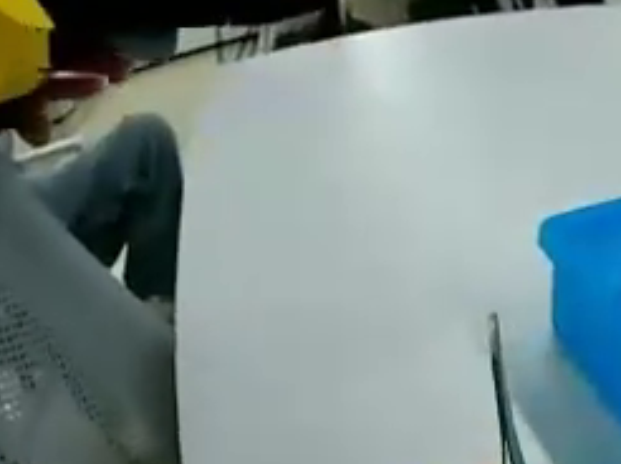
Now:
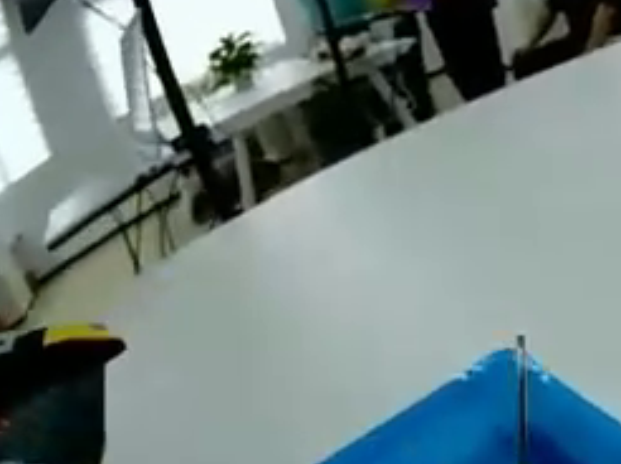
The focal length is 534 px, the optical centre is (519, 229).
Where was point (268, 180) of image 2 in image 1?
hidden
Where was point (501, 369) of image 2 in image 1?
out of view
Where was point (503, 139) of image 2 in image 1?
out of view
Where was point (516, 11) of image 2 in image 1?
out of view
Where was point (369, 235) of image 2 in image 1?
[524, 76]
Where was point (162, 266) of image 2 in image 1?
[271, 58]
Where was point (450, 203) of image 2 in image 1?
[611, 73]
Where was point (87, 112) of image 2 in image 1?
out of view
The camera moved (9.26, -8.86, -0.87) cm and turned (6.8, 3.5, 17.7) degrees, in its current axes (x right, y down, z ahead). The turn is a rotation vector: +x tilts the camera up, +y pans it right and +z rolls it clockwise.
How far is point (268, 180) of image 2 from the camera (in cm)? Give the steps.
Same point in image 1: hidden, so can't triangulate
Estimated depth: about 247.4 cm
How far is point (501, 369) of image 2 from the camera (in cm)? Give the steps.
Same point in image 1: out of view, so can't triangulate
Estimated depth: about 26.1 cm
